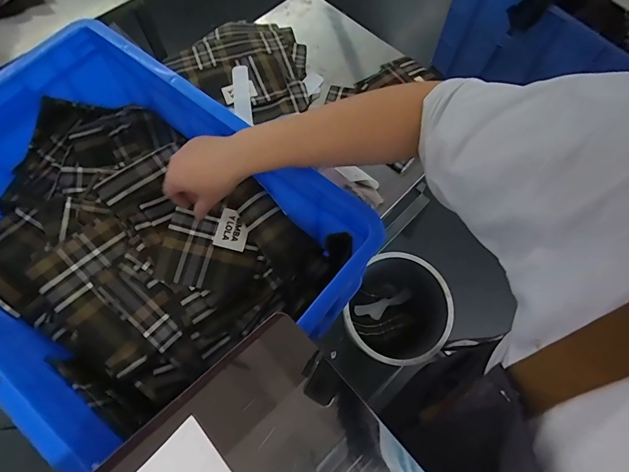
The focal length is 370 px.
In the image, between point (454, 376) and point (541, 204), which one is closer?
point (541, 204)

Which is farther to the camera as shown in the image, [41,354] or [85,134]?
[85,134]

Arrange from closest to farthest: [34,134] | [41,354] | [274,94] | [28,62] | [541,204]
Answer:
1. [541,204]
2. [41,354]
3. [28,62]
4. [34,134]
5. [274,94]

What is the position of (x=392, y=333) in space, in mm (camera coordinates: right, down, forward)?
(214, 267, 1009)

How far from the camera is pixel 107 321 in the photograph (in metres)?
0.456

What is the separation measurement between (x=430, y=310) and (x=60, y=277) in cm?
90.1

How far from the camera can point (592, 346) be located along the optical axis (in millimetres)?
190

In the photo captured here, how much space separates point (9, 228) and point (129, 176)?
0.617 ft

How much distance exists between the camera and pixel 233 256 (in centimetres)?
49.7

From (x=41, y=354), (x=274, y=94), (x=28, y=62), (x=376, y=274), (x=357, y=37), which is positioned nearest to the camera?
(x=41, y=354)

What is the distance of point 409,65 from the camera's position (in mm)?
755

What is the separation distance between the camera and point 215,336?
18.38 inches

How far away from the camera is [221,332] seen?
1.536 feet

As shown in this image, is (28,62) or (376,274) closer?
(28,62)

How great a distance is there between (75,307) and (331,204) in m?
0.329

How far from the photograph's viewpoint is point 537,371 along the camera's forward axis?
0.716ft

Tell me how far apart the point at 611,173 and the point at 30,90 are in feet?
2.157

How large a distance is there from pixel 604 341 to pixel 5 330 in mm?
558

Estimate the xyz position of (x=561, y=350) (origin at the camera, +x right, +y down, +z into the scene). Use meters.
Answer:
(0.138, 0.064, 0.203)

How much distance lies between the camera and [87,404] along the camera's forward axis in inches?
16.12

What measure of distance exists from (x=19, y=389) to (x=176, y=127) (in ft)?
1.328

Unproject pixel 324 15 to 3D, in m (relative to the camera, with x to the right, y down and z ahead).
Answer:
(0.022, -0.486, 0.822)

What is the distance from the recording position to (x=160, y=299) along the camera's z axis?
18.59 inches
